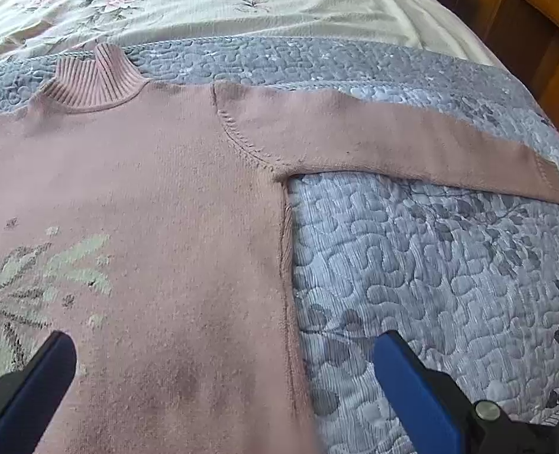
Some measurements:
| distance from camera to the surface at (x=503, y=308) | 0.307 m. |
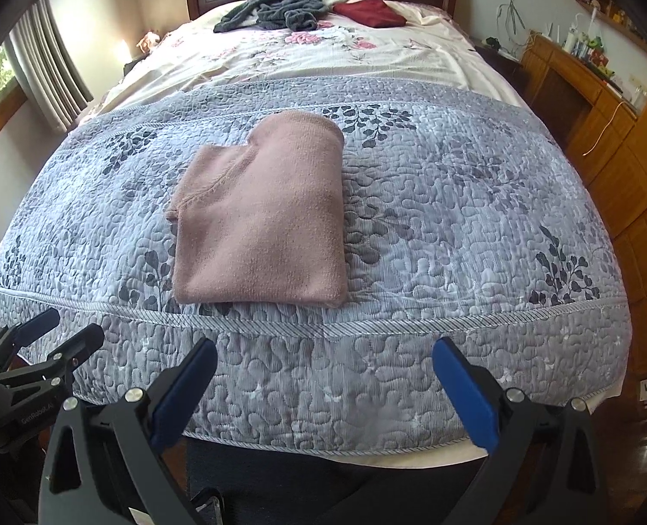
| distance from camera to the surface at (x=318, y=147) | 0.311 m. |
